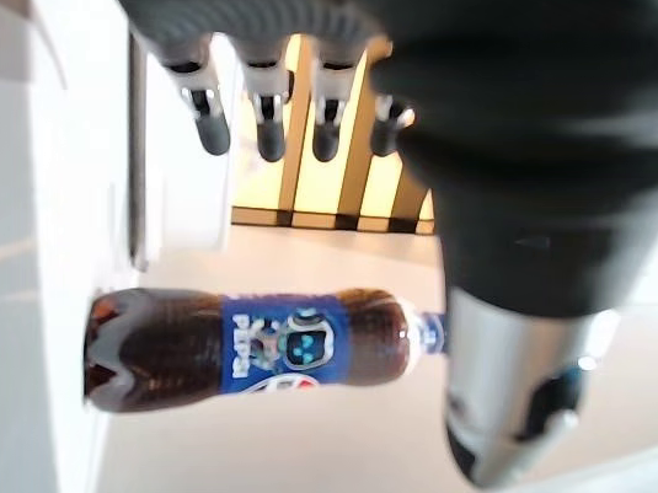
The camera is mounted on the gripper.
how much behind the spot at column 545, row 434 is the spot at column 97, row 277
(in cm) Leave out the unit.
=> 9.1
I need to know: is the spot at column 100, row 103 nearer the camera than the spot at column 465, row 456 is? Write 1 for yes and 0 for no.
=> 0
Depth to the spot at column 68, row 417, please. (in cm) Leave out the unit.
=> 11.6
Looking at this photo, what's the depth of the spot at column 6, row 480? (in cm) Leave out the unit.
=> 9.8
